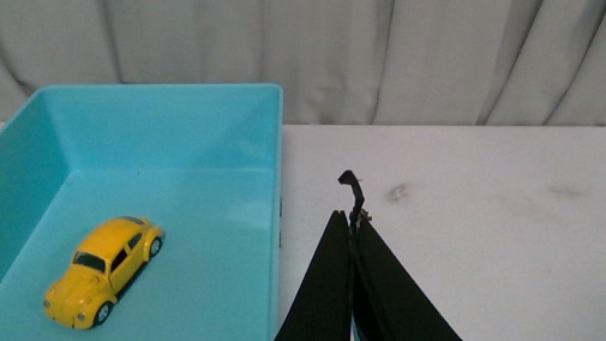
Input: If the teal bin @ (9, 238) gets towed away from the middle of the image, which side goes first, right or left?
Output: left
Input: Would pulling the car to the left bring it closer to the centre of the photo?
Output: no
